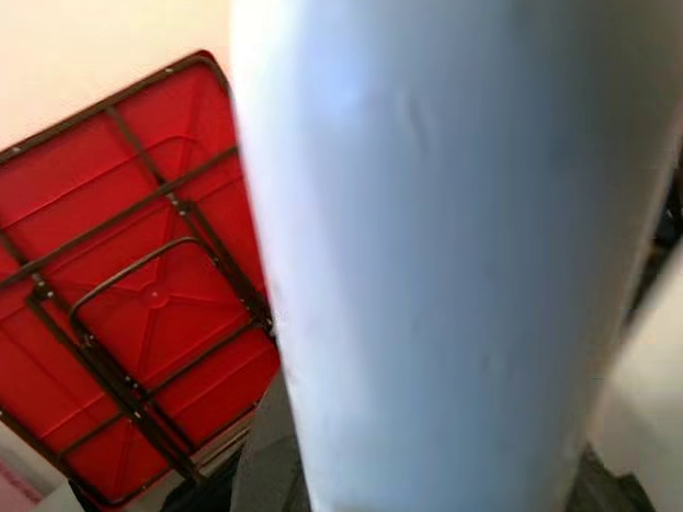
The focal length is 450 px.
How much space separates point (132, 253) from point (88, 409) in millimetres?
389

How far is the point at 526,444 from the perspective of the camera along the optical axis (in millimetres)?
86

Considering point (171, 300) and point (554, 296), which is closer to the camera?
point (554, 296)

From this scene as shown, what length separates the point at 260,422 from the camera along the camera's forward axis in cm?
8.4

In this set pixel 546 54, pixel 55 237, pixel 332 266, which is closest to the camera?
pixel 546 54

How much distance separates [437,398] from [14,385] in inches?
47.24

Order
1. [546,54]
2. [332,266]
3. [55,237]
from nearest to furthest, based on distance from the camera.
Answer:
[546,54] → [332,266] → [55,237]

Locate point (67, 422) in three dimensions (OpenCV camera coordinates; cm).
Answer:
(-64.8, 39.4, 103.5)

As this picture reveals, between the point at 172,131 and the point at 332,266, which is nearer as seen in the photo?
the point at 332,266

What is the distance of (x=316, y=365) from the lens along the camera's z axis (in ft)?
0.32

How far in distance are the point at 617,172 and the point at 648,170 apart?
0.065ft

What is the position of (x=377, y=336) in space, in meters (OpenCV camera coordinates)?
(0.007, 0.016, 0.086)

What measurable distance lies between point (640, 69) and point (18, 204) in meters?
1.14

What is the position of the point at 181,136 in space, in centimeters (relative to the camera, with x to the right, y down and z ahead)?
(-38.0, -28.4, 103.8)

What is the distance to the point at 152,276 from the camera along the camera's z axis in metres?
1.05

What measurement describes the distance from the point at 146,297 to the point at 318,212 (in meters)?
1.08

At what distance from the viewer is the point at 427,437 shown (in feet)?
0.27

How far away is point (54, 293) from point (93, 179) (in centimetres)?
26.9

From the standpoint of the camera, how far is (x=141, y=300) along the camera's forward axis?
41.50 inches

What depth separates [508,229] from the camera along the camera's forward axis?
73 mm

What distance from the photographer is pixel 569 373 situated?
0.10 metres

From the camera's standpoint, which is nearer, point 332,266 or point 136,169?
point 332,266

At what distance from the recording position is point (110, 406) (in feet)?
3.49
